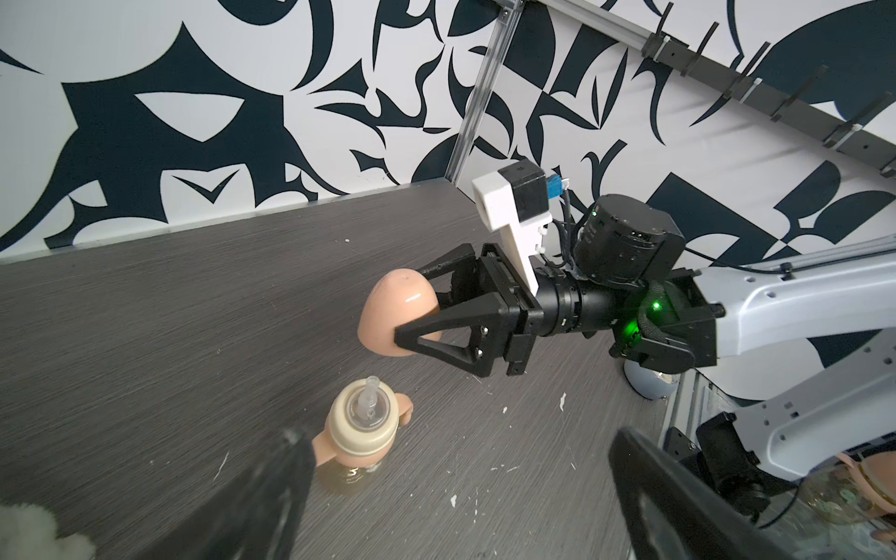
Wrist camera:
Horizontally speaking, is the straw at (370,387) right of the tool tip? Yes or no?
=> No
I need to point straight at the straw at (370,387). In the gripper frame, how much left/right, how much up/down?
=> Left 2.9in / down 4.5in.
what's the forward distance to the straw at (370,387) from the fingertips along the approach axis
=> Roughly 5.2in.
